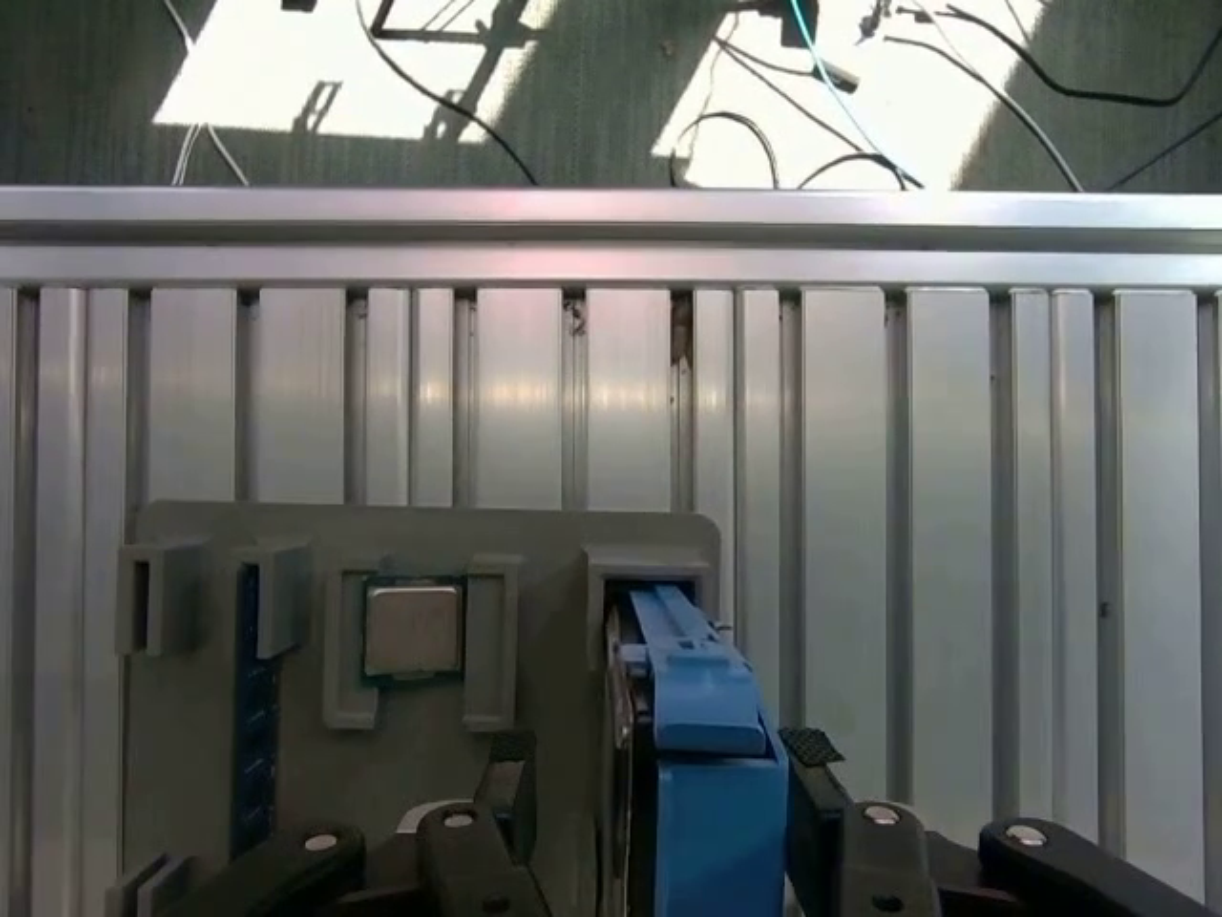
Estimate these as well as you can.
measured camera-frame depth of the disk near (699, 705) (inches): 4.8
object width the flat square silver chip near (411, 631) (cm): 3.2
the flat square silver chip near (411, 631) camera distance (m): 0.258
